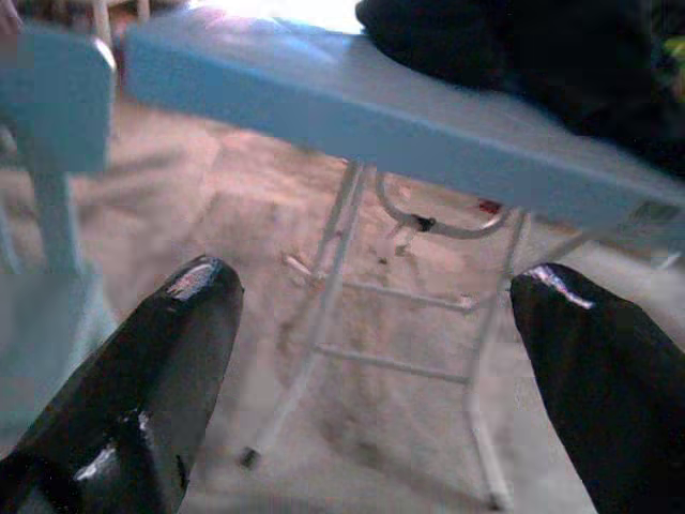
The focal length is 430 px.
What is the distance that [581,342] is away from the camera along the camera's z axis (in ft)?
0.246

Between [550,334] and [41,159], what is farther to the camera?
[41,159]

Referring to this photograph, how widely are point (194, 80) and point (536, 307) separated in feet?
0.827

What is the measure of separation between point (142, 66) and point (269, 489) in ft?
2.515

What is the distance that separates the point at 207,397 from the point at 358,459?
34.42 inches

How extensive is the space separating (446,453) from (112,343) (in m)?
0.969

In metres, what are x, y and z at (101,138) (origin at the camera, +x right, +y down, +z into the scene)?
(-0.315, -0.150, 0.562)

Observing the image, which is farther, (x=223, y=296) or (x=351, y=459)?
(x=351, y=459)

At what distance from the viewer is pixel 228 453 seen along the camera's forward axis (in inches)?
32.49

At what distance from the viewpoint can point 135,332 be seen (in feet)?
0.218

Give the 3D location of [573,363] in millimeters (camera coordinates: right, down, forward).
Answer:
(41, 20, 77)

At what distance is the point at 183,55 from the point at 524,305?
0.244 m

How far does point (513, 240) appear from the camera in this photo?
81.9cm

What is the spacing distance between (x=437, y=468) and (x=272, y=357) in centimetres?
42.5

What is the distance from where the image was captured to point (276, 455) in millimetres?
838

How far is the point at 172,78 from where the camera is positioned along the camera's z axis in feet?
0.880

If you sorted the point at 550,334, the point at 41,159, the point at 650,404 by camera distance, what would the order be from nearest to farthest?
the point at 650,404 → the point at 550,334 → the point at 41,159

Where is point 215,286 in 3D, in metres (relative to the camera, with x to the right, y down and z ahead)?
(-0.025, 0.007, 0.085)

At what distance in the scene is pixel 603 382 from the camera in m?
0.070

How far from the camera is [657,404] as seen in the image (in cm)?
6.1

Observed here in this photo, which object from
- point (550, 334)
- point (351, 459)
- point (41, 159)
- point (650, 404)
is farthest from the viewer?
point (351, 459)

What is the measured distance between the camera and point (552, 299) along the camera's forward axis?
0.085 m

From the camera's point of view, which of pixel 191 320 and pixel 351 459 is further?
pixel 351 459
